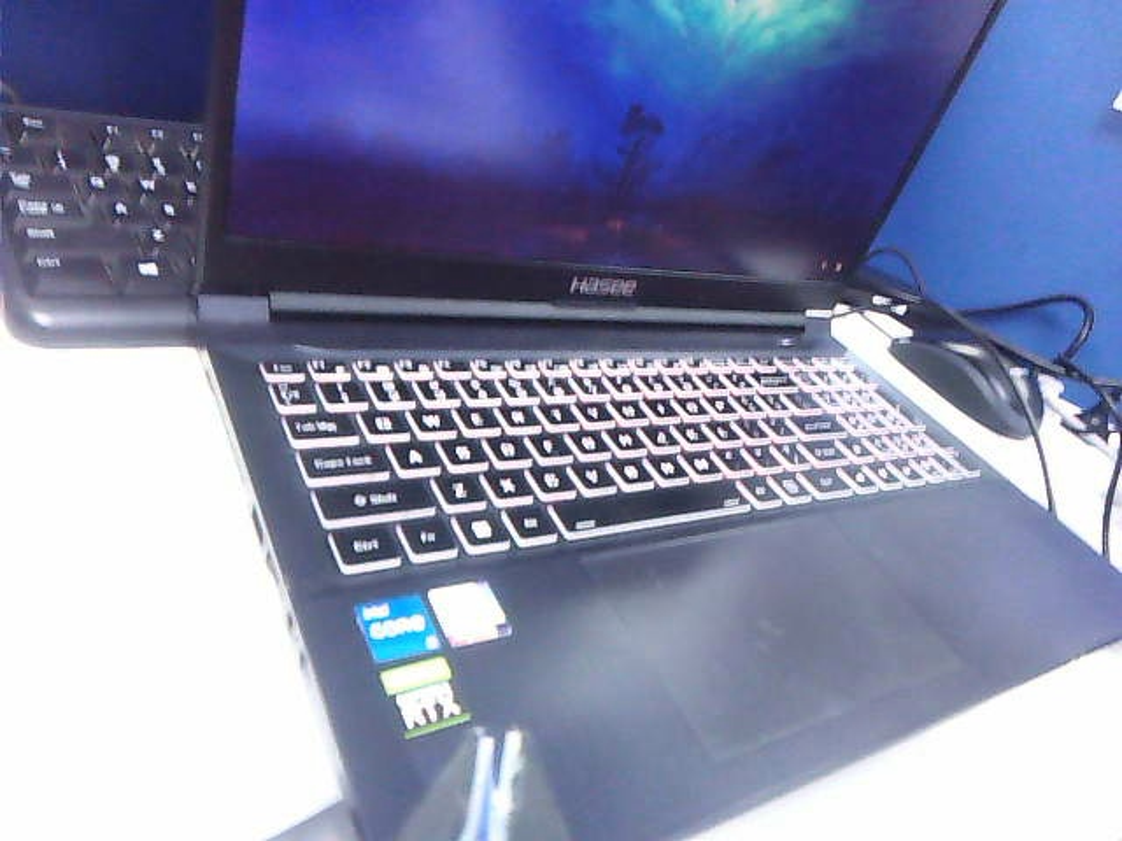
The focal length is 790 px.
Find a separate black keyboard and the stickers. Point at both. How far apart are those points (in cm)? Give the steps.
Separate black keyboard: pixel (97, 193), depth ≈ 33.3 cm
Stickers: pixel (421, 640), depth ≈ 21.5 cm
Gap across the image ≈ 22.1 cm
Depth gap = 33.3 − 21.5 = 11.8 cm
Straight-line distance = √(gap across the image² + depth gap²) = √(22.1² + 11.8²) = 25.1 cm
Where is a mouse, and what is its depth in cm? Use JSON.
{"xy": [959, 375], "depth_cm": 50.5}
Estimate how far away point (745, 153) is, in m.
0.377
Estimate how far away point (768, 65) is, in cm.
35.1
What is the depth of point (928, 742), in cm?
27.2
